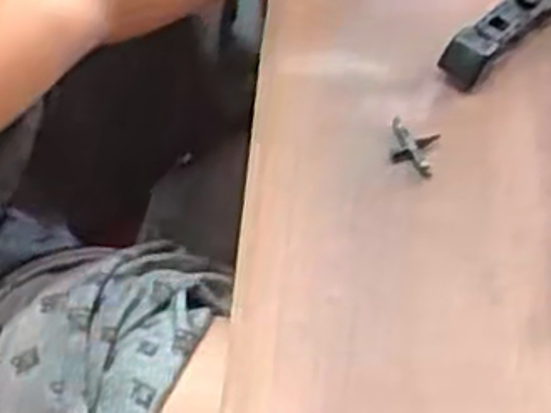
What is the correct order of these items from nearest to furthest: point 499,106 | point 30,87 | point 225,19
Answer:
point 499,106 → point 30,87 → point 225,19

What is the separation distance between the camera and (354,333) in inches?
14.88

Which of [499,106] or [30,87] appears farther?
[30,87]

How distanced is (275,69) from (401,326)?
139mm

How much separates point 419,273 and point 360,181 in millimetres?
50

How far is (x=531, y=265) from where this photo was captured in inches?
15.52

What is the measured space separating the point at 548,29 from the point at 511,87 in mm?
38

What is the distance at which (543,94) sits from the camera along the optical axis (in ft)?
1.469

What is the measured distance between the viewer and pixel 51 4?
0.494m

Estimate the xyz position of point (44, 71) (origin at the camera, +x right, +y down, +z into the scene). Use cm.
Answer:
(-10.6, -6.2, 50.6)

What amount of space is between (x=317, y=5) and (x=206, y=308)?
164 mm

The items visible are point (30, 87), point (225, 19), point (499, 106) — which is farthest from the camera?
point (225, 19)

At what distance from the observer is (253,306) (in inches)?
15.21

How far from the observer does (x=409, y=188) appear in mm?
422

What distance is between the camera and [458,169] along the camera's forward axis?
1.405ft

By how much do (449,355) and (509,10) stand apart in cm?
17.0

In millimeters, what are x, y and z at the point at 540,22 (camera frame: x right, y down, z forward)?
(114, -79, 475)

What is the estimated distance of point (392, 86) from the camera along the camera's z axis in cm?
45.6

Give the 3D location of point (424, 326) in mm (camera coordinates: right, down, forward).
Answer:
(52, 42, 378)

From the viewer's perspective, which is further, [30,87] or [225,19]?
[225,19]

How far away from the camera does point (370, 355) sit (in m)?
0.371
